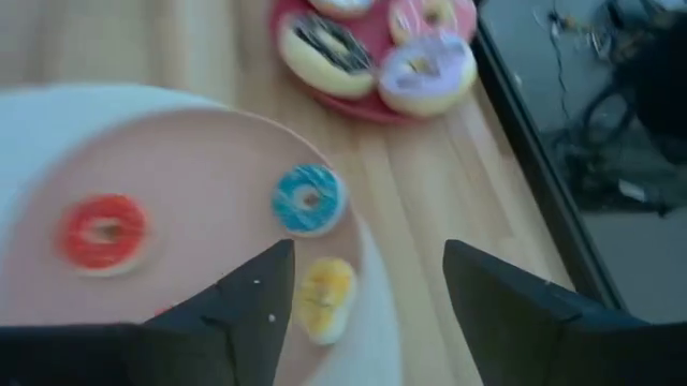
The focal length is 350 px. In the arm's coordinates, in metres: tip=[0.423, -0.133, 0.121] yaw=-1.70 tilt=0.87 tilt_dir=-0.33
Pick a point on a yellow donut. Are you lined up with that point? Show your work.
Yellow donut: at (324, 295)
Going straight down, the gripper lands at: (323, 306)
Error right in the image ≈ 0.001 m
Error up in the image ≈ 0.006 m
Image right, in the arm's axes = (cos(yaw), sin(yaw)) = (cos(-1.70), sin(-1.70)) = (-0.129, -0.992)
Image up, in the arm's axes = (-sin(yaw), cos(yaw)) = (0.992, -0.129)
Move = error right · image right + error up · image up = 0.001 · (-0.129, -0.992) + 0.006 · (0.992, -0.129) = (0.006, -0.002) m
Target = tip + move = (0.423, -0.133) + (0.006, -0.002) = (0.429, -0.135) m
Distance to move = √(0.006² + (-0.002)²) = 0.006 m
Lined up (within 0.02 m)? 0.006 < 0.02, so yes
